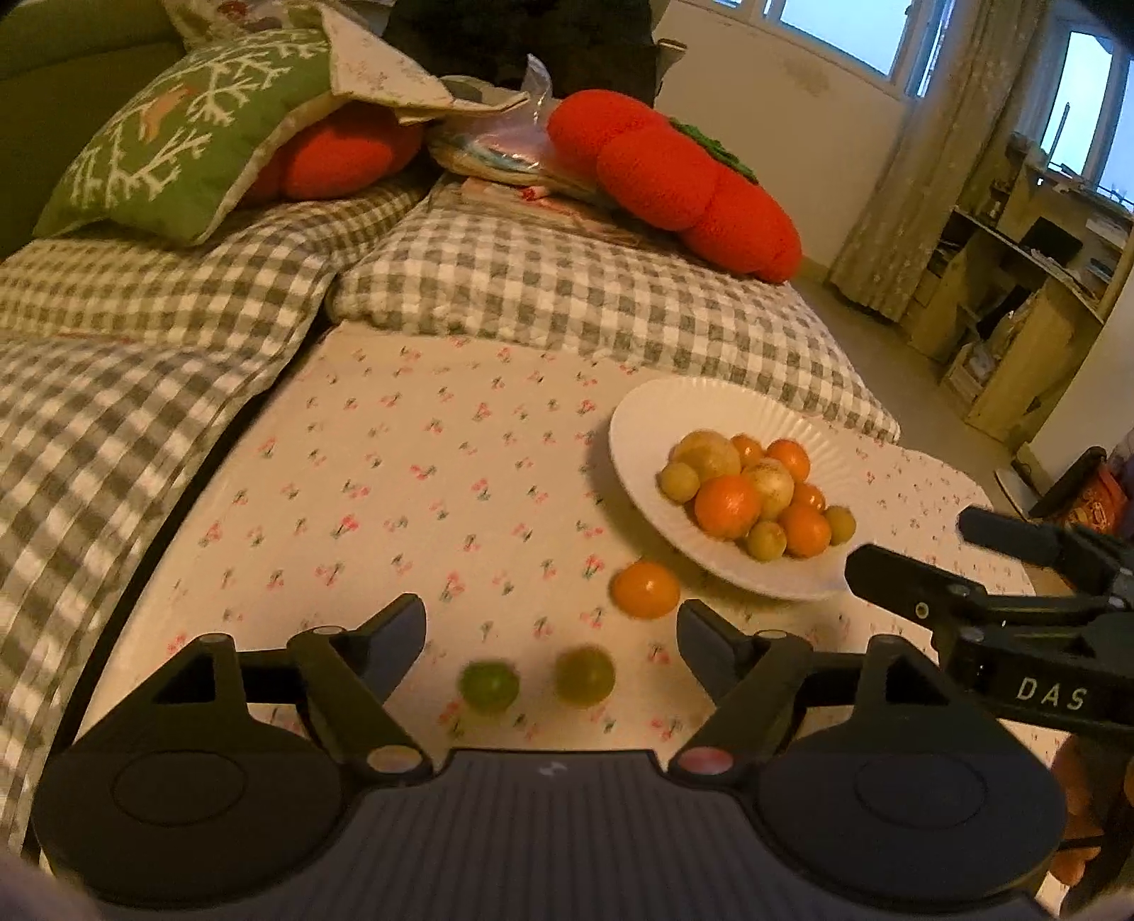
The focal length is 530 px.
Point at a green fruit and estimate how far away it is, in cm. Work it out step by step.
Location: (490, 686)
Endpoints: (458, 688), (519, 688)
Span in pixels = 519 − 458 = 61 px
Actual span ≈ 2.8 cm
Distance = focal length × actual span ÷ span in pixels = 530 × 2.8 ÷ 61 = 24.3 cm
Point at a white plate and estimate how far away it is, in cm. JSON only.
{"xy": [655, 414], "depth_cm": 38.0}
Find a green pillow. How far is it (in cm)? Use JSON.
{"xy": [183, 151], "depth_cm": 30.7}
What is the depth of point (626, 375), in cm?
44.8
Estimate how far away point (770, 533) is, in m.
0.303
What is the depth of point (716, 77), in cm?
160.1
